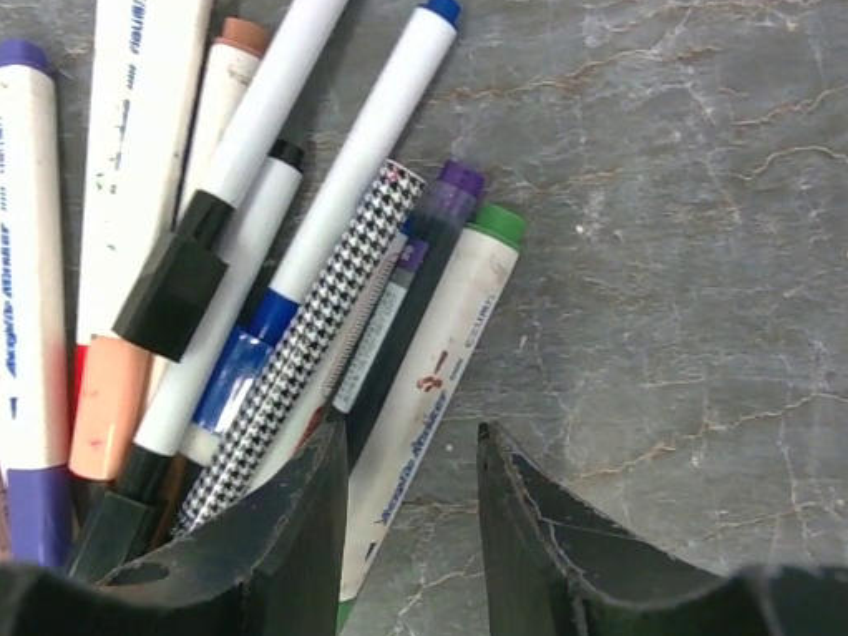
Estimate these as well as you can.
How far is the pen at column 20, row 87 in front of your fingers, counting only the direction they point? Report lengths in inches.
approx. 2.3in
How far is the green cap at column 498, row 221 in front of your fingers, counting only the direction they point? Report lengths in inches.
approx. 1.4in
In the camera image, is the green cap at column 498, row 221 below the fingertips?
no
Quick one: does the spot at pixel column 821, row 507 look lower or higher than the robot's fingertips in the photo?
lower
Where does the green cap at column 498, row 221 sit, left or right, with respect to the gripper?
right
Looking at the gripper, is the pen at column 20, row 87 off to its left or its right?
left
